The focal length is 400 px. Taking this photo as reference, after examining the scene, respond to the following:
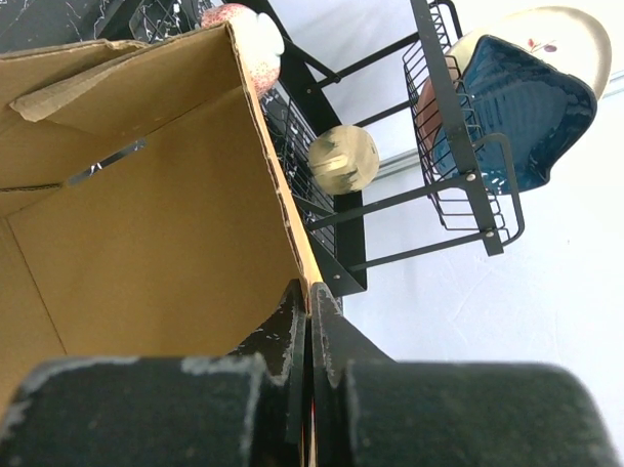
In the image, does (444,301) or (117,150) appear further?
(444,301)

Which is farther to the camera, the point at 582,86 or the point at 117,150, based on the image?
the point at 582,86

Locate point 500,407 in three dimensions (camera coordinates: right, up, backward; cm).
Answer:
(1.5, -1.4, -3.1)

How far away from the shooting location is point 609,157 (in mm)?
602

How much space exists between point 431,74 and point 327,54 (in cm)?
29.5

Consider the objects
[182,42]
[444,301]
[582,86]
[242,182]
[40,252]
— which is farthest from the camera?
[444,301]

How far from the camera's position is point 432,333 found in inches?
23.80

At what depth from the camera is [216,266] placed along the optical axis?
18.0cm

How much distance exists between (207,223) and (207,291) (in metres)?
0.03

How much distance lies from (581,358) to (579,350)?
1.0 centimetres

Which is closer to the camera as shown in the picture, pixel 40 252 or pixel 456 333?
pixel 40 252

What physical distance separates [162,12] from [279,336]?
0.46 meters

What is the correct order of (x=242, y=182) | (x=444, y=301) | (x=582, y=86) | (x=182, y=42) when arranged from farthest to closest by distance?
(x=444, y=301) > (x=582, y=86) > (x=242, y=182) > (x=182, y=42)

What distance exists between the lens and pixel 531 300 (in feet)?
1.83

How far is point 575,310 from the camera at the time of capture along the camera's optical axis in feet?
1.72

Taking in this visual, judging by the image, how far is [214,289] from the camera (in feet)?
0.59

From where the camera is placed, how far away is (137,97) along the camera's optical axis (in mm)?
139

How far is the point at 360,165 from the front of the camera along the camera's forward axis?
0.58 metres

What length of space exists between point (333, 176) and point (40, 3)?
378 millimetres

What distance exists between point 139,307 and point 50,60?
12.1cm

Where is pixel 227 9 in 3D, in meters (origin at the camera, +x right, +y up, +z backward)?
(-0.095, 0.252, -0.450)

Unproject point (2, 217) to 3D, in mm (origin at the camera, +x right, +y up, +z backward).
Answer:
(-158, 8, -202)

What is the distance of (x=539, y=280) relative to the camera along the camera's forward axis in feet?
1.86
